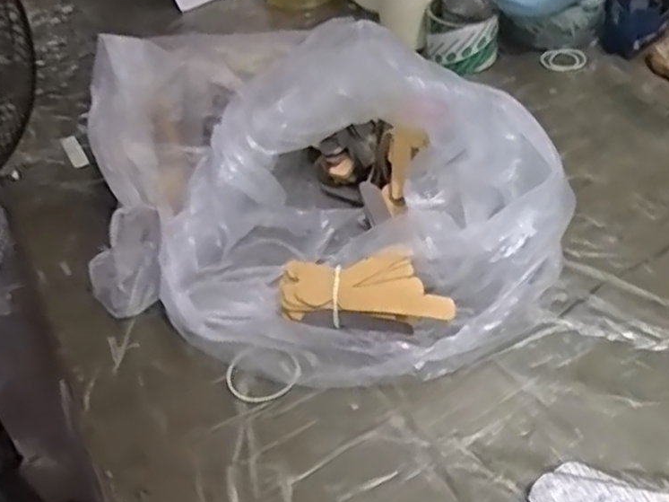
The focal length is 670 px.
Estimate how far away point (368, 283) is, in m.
0.498
